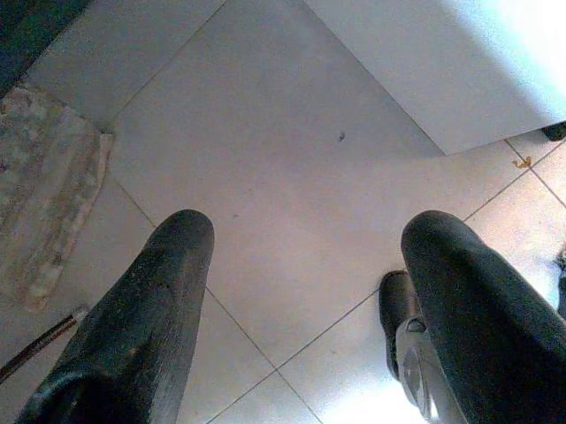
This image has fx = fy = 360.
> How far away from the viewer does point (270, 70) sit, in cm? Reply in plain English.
Measured from the camera, point (270, 70) is 63.5 cm away.
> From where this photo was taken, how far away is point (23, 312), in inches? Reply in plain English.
The distance from the camera to point (23, 312) is 28.4 in.
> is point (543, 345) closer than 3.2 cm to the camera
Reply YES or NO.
NO.
